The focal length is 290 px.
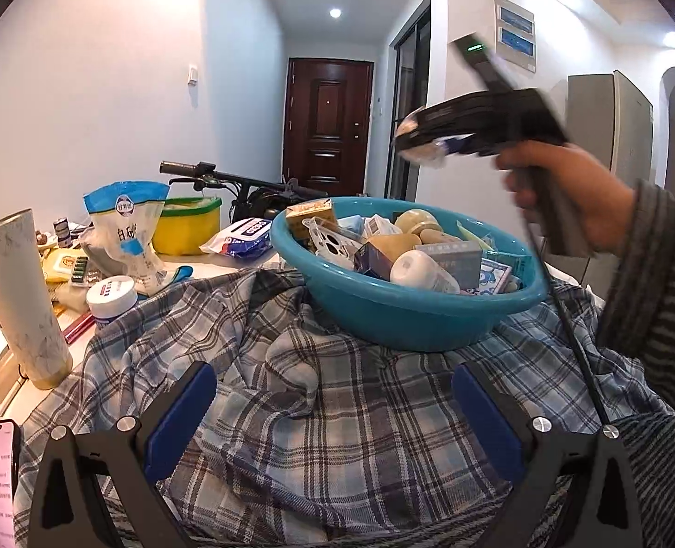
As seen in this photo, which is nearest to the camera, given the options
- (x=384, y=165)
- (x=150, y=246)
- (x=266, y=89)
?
(x=150, y=246)

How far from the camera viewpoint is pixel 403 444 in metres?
0.170

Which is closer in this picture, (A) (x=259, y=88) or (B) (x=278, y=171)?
(A) (x=259, y=88)

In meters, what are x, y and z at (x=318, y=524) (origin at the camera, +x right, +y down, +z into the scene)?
(-0.010, 0.141, 0.114)

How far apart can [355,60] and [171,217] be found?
405.5 centimetres

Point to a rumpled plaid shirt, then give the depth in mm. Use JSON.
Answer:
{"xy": [316, 384], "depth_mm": 215}

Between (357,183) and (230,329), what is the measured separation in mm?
4004

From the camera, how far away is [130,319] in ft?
0.788

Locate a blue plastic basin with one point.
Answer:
[405,315]

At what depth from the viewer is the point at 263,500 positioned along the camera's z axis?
4.88 inches

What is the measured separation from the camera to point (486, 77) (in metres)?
0.167

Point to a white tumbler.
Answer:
(20, 296)

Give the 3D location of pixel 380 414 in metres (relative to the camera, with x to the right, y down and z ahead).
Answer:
(0.034, 0.110, 0.204)

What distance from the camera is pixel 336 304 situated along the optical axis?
0.884ft

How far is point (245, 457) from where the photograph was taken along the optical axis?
142mm

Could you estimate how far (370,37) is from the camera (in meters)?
2.733

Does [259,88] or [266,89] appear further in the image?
[266,89]

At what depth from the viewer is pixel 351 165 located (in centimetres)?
387.7

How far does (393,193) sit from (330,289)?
276.4cm

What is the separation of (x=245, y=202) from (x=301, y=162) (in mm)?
3417
